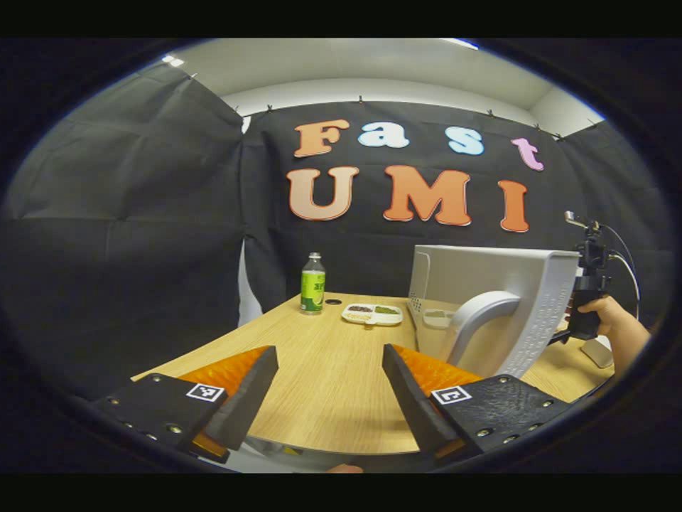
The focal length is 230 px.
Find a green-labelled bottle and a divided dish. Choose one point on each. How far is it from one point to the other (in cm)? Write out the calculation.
Green-labelled bottle: pixel (312, 283), depth ≈ 57.7 cm
Divided dish: pixel (372, 314), depth ≈ 59.0 cm
Offset in the image plane ≈ 18.9 cm
Depth offset = 59.0 − 57.7 = 1.3 cm
Total distance = √(offset in the image plane² + depth offset²) = √(18.9² + 1.3²) = 18.9 cm
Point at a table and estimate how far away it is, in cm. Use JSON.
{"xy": [325, 398], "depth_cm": 24.3}
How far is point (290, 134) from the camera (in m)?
1.063
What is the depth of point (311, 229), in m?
1.029
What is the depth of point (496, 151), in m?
0.803
